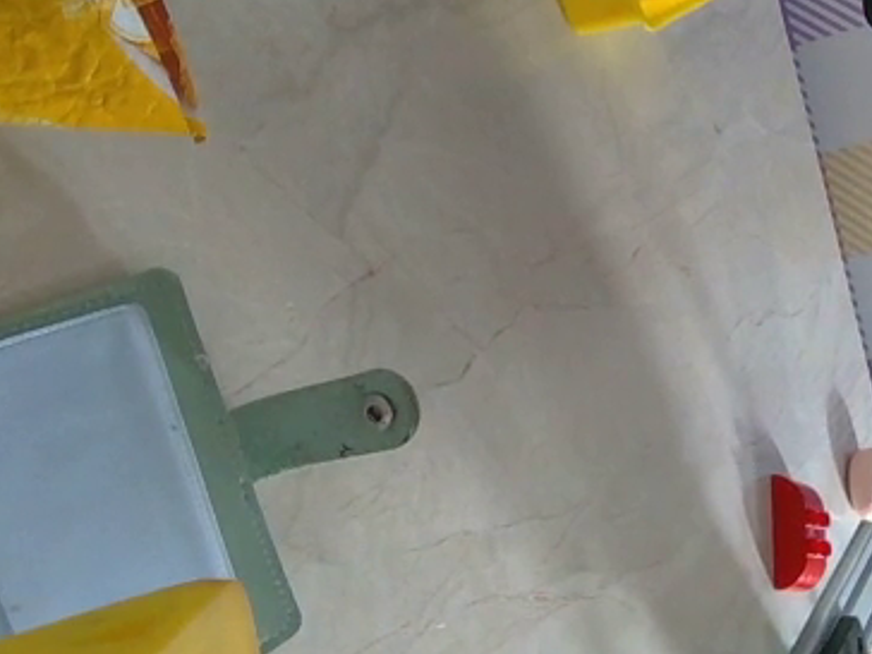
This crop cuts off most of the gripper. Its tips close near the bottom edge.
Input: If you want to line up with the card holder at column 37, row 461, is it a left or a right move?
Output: To reach the card holder at column 37, row 461, the hand has to go left.
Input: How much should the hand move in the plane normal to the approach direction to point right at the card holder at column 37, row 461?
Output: To line the gripper up with the card holder at column 37, row 461 in its own frame, it should move 11.6cm to the left and 5.2cm down.
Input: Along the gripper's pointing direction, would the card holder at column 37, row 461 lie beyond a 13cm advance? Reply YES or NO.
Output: NO.
